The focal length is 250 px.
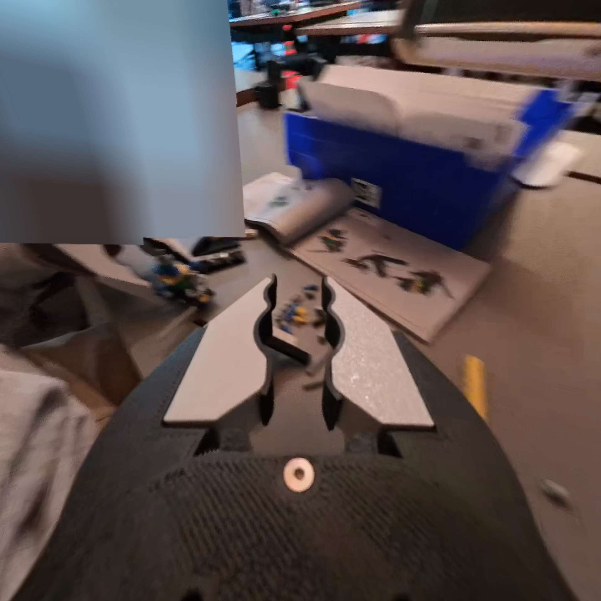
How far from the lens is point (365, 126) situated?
0.897 feet

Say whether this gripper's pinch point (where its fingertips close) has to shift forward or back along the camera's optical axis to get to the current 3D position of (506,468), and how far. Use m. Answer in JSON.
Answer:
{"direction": "back", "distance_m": 0.098}

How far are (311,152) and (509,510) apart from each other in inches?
15.51

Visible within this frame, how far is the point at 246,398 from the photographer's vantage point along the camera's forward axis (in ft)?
0.224

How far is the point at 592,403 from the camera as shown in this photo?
17.9cm

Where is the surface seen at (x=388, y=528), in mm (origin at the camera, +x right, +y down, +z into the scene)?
(15, 39, 43)

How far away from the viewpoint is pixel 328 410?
17.7cm

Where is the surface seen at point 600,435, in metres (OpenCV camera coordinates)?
(0.199, 0.089, 0.167)

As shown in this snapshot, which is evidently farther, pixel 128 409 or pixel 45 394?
pixel 45 394

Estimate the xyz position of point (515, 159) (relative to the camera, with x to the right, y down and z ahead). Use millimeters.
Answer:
(175, -115, 205)

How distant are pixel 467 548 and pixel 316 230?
31.8 cm

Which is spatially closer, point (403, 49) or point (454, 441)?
point (454, 441)

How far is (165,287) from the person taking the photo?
0.860 ft

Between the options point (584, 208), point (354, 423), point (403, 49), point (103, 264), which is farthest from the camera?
point (403, 49)

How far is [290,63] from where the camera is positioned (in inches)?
89.81

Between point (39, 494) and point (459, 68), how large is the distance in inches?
23.07

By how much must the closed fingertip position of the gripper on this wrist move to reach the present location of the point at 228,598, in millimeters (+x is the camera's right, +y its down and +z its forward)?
(-10, 58, -116)

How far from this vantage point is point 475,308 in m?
0.237

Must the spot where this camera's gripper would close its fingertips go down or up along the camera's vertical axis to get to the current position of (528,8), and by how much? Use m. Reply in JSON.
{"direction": "up", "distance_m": 0.298}

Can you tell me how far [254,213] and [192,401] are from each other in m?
0.331

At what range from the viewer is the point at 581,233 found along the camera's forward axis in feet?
0.938

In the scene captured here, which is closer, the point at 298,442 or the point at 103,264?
the point at 298,442

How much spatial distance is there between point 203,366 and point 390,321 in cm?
19.8

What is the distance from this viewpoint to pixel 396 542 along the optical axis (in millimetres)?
42

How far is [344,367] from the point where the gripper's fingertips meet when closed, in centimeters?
8.3

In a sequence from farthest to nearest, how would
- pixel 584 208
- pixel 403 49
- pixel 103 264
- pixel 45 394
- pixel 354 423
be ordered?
pixel 403 49 → pixel 584 208 → pixel 103 264 → pixel 45 394 → pixel 354 423

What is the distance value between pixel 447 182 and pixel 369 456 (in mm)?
270
